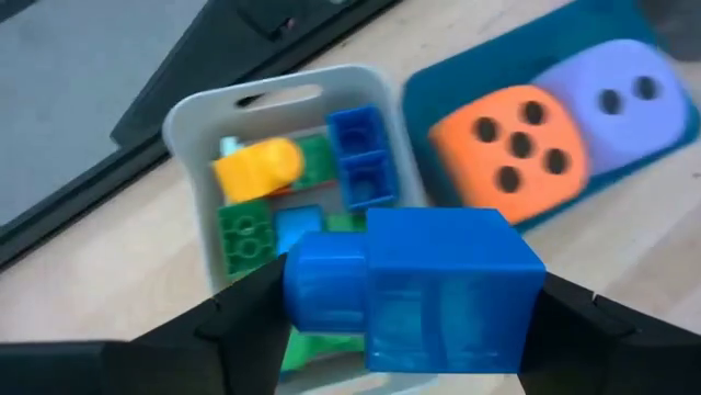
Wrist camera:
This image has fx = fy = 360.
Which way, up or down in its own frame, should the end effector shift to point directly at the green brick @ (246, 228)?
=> down
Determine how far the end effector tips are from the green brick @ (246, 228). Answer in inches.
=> 5.8 inches
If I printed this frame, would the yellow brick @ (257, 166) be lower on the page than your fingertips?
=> no
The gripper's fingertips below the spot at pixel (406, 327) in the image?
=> no
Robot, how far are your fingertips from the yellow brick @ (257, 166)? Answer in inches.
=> 5.3 inches
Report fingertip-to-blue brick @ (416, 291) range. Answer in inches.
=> 1.3 inches
